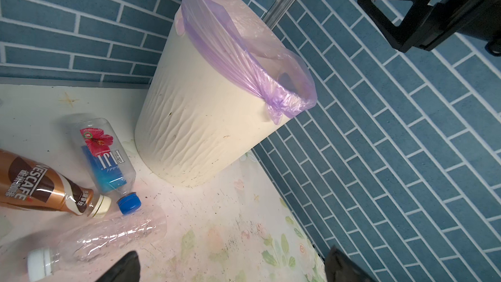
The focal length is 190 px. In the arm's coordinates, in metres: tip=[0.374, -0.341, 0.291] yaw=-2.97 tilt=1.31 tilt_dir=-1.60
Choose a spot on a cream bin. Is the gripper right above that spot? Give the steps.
Cream bin: pixel (202, 126)
Going straight down, the gripper lands: below the image
Gap right in the image: about 0.019 m
Gap up in the image: about 0.198 m
Image right, in the arm's axes = (cos(yaw), sin(yaw)) = (cos(-2.97), sin(-2.97)) = (-0.985, -0.171)
Image up, in the arm's axes = (-sin(yaw), cos(yaw)) = (0.171, -0.985)
Move = gap right * image right + gap up * image up = 0.019 * (-0.985, -0.171) + 0.198 * (0.171, -0.985) = (0.015, -0.198) m
Goal = tip + move = (0.374, -0.341) + (0.015, -0.198) = (0.389, -0.539) m
Distance to move = sqrt(0.015^2 + (-0.198)^2) = 0.199 m
Lined up (within 0.02 m)? 0.199 >= 0.02, so no
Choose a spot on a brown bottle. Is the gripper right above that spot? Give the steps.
Brown bottle: pixel (23, 182)
Going straight down, the gripper lands: below the image
Gap right in the image: about -0.144 m
Gap up in the image: about 0.106 m
Image right, in the arm's axes = (cos(yaw), sin(yaw)) = (cos(-2.97), sin(-2.97)) = (-0.985, -0.171)
Image up, in the arm's axes = (-sin(yaw), cos(yaw)) = (0.171, -0.985)
Move = gap right * image right + gap up * image up = -0.144 * (-0.985, -0.171) + 0.106 * (0.171, -0.985) = (0.160, -0.080) m
Goal = tip + move = (0.374, -0.341) + (0.160, -0.080) = (0.534, -0.421) m
Distance to move = sqrt(0.160^2 + (-0.080)^2) = 0.179 m
Lined up (within 0.02 m)? 0.179 >= 0.02, so no
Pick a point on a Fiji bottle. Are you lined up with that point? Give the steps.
Fiji bottle: pixel (105, 159)
Going straight down, the gripper lands: below the image
Gap right in the image: about -0.081 m
Gap up in the image: about 0.174 m
Image right, in the arm's axes = (cos(yaw), sin(yaw)) = (cos(-2.97), sin(-2.97)) = (-0.985, -0.171)
Image up, in the arm's axes = (-sin(yaw), cos(yaw)) = (0.171, -0.985)
Move = gap right * image right + gap up * image up = -0.081 * (-0.985, -0.171) + 0.174 * (0.171, -0.985) = (0.110, -0.158) m
Goal = tip + move = (0.374, -0.341) + (0.110, -0.158) = (0.484, -0.499) m
Distance to move = sqrt(0.110^2 + (-0.158)^2) = 0.193 m
Lined up (within 0.02 m)? 0.193 >= 0.02, so no
